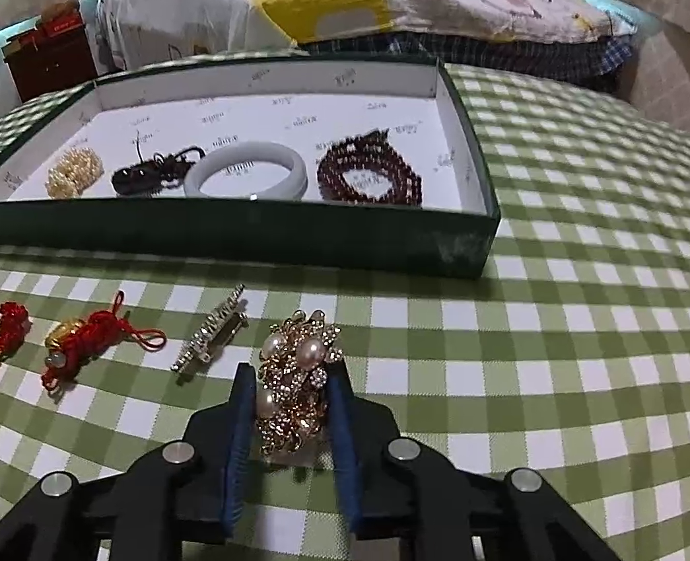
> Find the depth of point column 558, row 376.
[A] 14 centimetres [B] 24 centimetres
A
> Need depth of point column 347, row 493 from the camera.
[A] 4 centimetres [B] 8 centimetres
B
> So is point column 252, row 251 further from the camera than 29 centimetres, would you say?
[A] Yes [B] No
B
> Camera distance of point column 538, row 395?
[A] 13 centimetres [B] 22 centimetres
A
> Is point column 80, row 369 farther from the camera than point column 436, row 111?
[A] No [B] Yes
A
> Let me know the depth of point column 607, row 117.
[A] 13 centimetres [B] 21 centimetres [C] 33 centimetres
C
